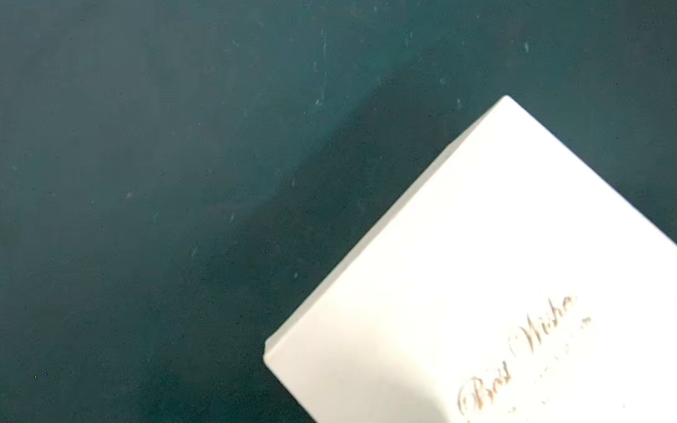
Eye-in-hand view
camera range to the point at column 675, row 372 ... 4.3 in
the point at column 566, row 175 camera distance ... 4.6 in
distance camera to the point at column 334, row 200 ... 5.5 in
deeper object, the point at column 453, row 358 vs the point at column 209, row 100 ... The point at column 209, row 100
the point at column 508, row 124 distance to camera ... 4.7 in
